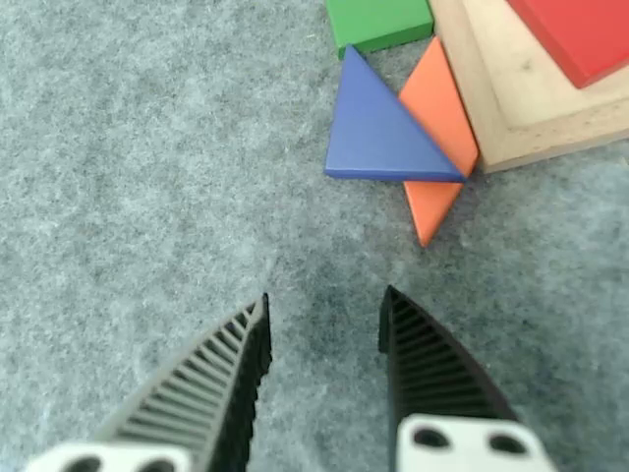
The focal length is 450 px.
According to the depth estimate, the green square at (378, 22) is 16.3 cm from the camera.
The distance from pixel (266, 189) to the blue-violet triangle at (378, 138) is 4.3 cm.
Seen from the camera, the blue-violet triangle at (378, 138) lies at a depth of 14.8 cm.
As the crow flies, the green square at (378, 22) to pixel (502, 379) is 12.8 cm.
